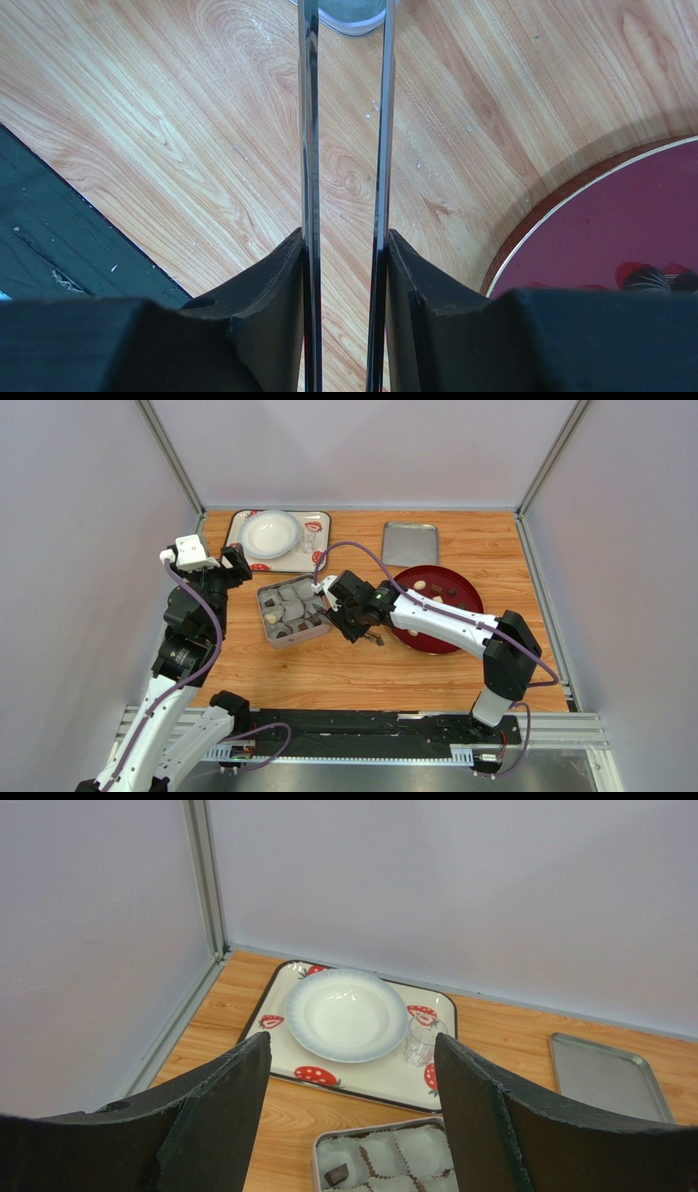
**how far ahead of the gripper tips is the dark square at column 337, row 1174 along its axis
Answer in cm. Number only.**
3.0

**Do I correct left or right to get aligned with the dark square at column 337, row 1174?**
left

